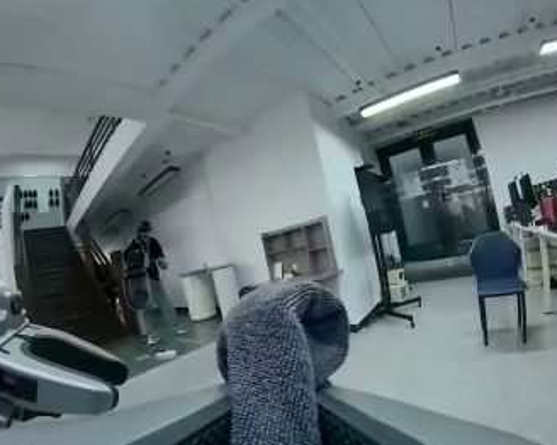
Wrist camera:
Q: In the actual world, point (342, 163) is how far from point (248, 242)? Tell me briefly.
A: About 1.62 metres.
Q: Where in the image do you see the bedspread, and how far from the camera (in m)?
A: I don't see the bedspread anywhere in the frame.
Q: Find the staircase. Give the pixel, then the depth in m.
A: (63, 269), 4.41 metres
